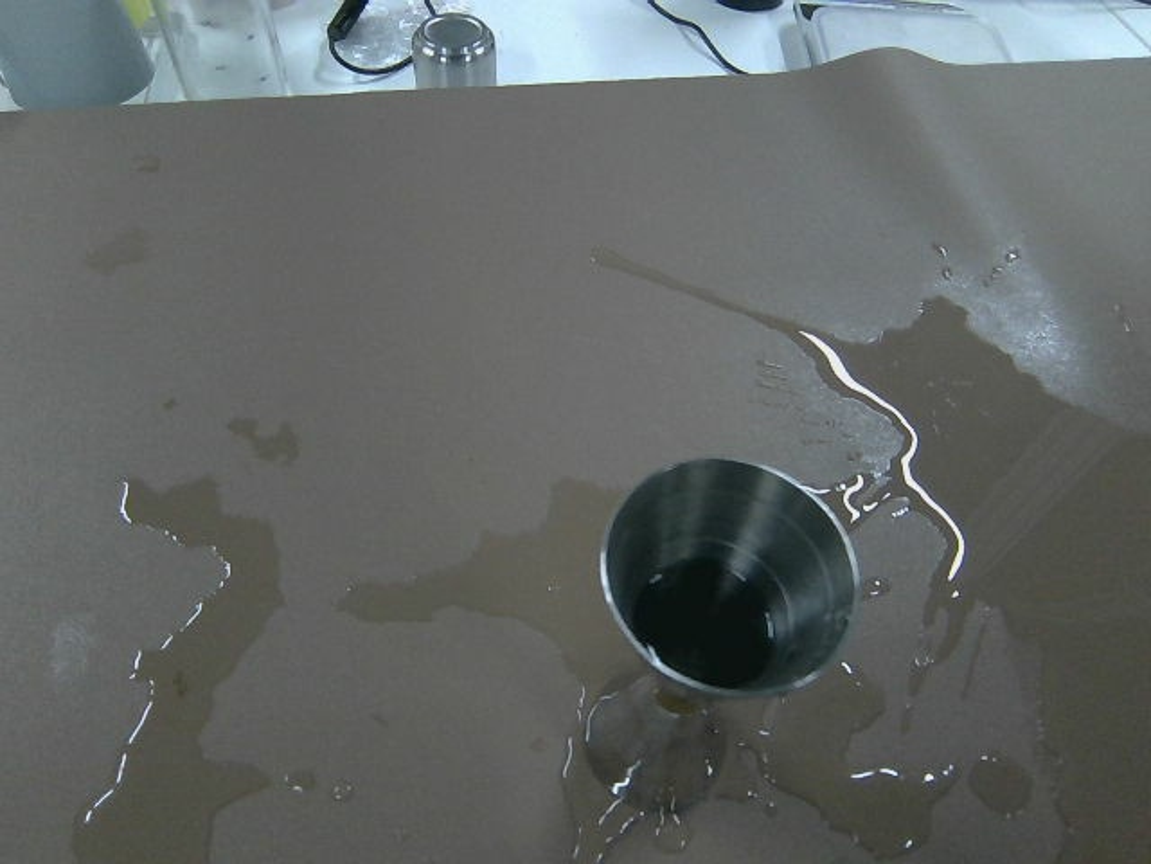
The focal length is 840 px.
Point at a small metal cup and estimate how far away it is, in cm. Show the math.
Pixel: (729, 575)
Endpoints: (730, 461), (730, 695)
Apparent size = 695 - 461 = 234 px
Physical size ≈ 5.0 cm
Distance = focal length * physical size / apparent size = 840 * 5.0 / 234 = 17.9 cm
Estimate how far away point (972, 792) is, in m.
0.24
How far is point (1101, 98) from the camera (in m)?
0.46
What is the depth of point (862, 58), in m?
0.45
